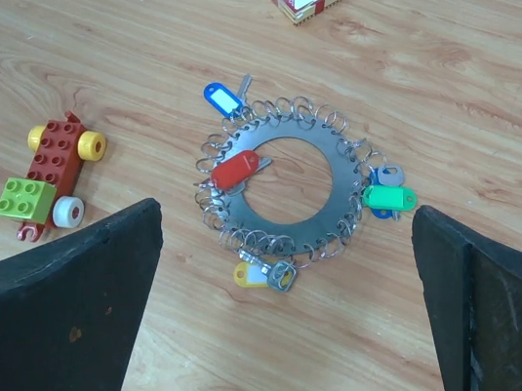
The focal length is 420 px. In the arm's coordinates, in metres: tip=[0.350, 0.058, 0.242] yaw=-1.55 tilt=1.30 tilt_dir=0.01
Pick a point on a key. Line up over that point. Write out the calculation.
Key: at (280, 270)
Going straight down, the gripper lands at: (290, 289)
Offset right in the picture ≈ -0.009 m
Offset up in the picture ≈ 0.015 m
Picture right, in the arm's axes = (cos(yaw), sin(yaw)) = (cos(-1.55), sin(-1.55)) = (0.021, -1.000)
Picture up, in the arm's axes = (-sin(yaw), cos(yaw)) = (1.000, 0.021)
Move = offset right · picture right + offset up · picture up = -0.009 · (0.021, -1.000) + 0.015 · (1.000, 0.021) = (0.015, 0.009) m
Target = tip + move = (0.350, 0.058) + (0.015, 0.009) = (0.365, 0.067) m
Distance to move = √(0.015² + 0.009²) = 0.017 m
Lined up before the move (within 0.02 m)? 0.017 < 0.02, so yes
